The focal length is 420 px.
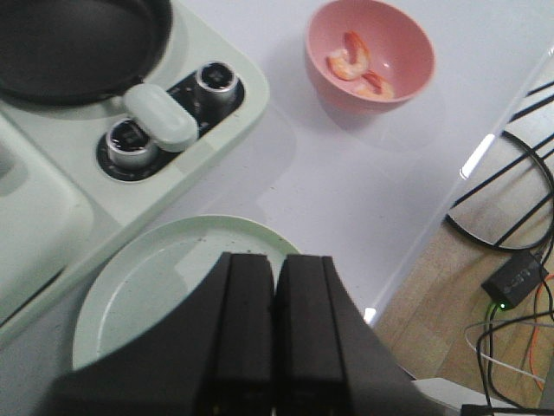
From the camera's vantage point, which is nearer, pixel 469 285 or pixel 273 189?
pixel 273 189

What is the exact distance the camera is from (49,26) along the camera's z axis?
366 mm

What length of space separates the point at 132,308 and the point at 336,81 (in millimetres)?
301

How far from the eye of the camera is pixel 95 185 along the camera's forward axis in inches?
11.95

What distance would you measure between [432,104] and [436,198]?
120 millimetres

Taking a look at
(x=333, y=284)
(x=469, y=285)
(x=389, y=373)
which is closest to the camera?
(x=389, y=373)

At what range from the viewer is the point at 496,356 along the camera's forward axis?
1247 millimetres

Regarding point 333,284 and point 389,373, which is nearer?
point 389,373

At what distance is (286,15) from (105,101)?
0.261 metres

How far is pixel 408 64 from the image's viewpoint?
1.481 ft

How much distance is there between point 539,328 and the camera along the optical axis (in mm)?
1313

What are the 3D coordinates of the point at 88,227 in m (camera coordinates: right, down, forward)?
(-0.115, 0.024, 0.260)

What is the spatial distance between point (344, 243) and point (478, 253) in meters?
1.151

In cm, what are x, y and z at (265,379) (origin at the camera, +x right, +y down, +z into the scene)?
(-0.2, 3.1, 7.0)

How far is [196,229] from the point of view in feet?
1.163

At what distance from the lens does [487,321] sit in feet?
4.135

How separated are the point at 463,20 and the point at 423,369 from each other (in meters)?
0.954

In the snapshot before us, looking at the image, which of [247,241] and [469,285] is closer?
[247,241]

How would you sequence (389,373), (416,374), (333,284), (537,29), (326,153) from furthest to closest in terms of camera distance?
(416,374)
(537,29)
(326,153)
(333,284)
(389,373)

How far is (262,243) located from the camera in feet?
1.189

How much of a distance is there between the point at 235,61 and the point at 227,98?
50mm

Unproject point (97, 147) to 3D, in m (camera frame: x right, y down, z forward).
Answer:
(-0.133, -0.030, 0.315)

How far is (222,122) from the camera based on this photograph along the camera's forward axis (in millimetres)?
347
